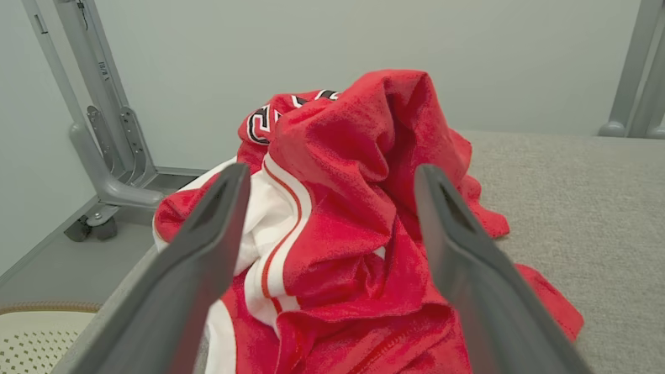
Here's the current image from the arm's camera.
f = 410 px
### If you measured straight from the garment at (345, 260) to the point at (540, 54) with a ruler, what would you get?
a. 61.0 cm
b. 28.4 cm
a

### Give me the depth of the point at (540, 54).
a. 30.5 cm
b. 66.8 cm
b

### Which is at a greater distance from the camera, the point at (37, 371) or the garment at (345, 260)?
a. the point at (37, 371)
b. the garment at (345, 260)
a

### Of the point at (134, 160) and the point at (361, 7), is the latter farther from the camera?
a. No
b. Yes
a

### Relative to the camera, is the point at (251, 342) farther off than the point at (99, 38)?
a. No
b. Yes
a

